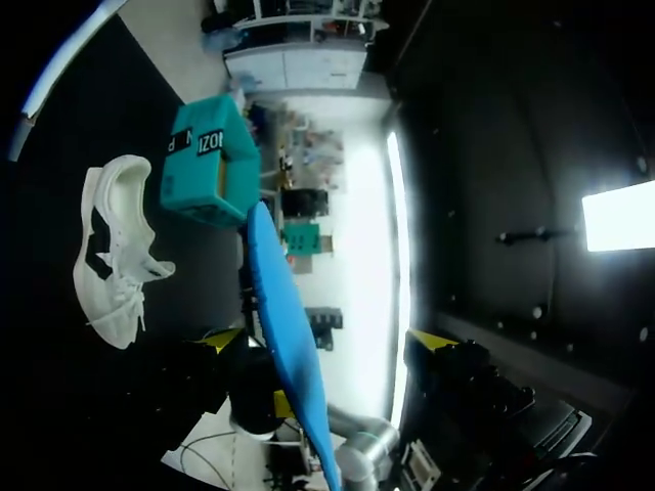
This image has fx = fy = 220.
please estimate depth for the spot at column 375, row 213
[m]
3.361m

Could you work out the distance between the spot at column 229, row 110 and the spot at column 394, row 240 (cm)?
324.4cm

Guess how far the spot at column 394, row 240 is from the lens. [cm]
338.9cm

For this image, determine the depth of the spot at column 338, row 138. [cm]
333.3cm

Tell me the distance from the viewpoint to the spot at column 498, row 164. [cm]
178.3cm

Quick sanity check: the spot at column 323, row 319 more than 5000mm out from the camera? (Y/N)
N

